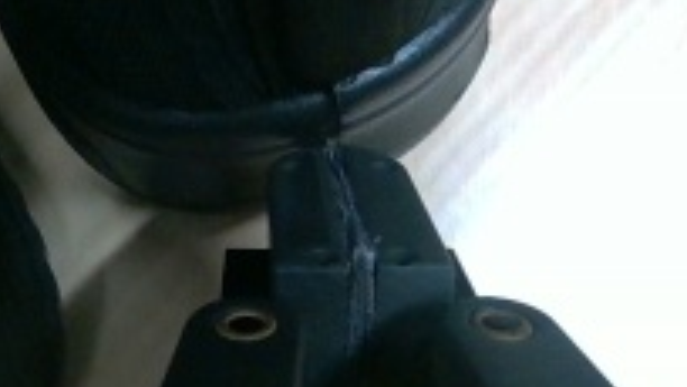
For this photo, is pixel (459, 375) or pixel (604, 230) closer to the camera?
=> pixel (459, 375)
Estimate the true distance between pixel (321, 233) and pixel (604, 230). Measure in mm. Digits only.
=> 76
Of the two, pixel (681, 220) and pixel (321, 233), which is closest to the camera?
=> pixel (321, 233)
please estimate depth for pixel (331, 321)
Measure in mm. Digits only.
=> 80
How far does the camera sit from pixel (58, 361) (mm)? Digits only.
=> 124
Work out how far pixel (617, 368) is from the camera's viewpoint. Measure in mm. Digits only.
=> 136
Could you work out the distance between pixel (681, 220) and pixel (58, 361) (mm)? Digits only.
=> 116
